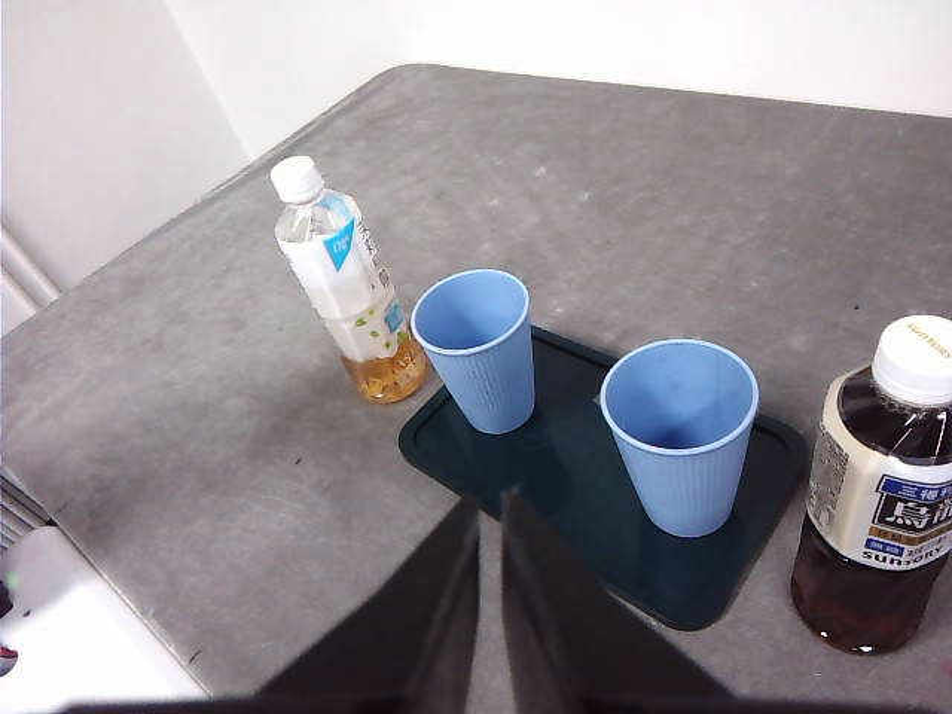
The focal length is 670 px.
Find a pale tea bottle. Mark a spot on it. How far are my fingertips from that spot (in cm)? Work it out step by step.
Where the fingertips would meet: pixel (493, 515), depth ≈ 12.3 cm
Pale tea bottle: pixel (350, 290), depth ≈ 48.6 cm
Forward = object depth − fingertip depth = 48.6 − 12.3 = 36.3 cm
Right of the fingertips ≈ -10.1 cm
Down from the fingertips ≈ -7.6 cm
Straight-line distance = √(forward² + right² + down²) = √(36.3² + (-10.1)² + (-7.6)²) = 38.4 cm
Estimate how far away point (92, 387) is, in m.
0.68
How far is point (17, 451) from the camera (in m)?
0.63
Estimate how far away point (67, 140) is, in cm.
118.8
